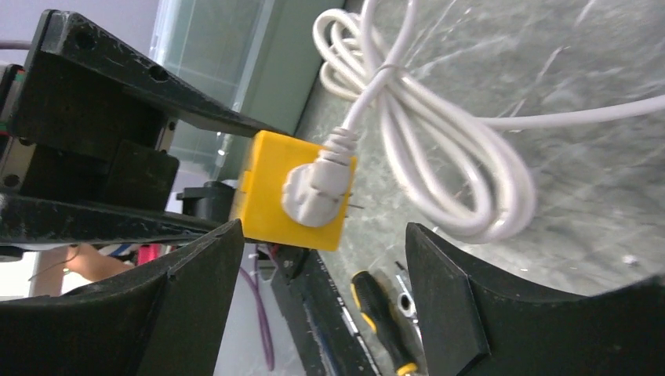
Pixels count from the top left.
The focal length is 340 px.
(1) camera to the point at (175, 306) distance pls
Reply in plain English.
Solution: Estimated at 9 cm.
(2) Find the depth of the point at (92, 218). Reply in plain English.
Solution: Approximately 16 cm.
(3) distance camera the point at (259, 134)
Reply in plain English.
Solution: 18 cm.
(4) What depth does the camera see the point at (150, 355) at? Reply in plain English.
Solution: Depth: 8 cm.
